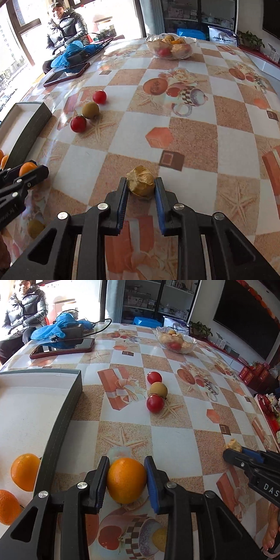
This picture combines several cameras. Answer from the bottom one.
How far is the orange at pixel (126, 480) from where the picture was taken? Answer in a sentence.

The estimated depth of the orange at pixel (126, 480) from the camera is 88 mm.

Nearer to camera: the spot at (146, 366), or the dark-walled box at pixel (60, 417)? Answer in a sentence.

Measured from the camera, the closer of the spot at (146, 366) and the dark-walled box at pixel (60, 417) is the dark-walled box at pixel (60, 417).

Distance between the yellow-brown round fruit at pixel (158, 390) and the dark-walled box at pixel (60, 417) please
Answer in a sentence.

The vector from the yellow-brown round fruit at pixel (158, 390) to the dark-walled box at pixel (60, 417) has a length of 128 mm.

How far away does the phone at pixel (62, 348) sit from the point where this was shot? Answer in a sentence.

The phone at pixel (62, 348) is at a depth of 237 mm.

